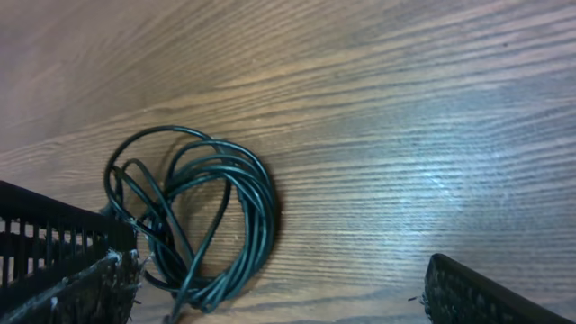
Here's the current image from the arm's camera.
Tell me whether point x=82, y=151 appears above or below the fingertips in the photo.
In the photo, point x=82, y=151 is above the fingertips.
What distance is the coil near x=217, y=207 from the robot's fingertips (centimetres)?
About 15.0 centimetres straight-line.
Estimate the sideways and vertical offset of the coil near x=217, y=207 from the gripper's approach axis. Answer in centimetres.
Move the gripper 5.6 centimetres left and 6.1 centimetres down.
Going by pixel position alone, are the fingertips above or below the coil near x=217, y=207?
The fingertips appear below the coil near x=217, y=207 in the shot.
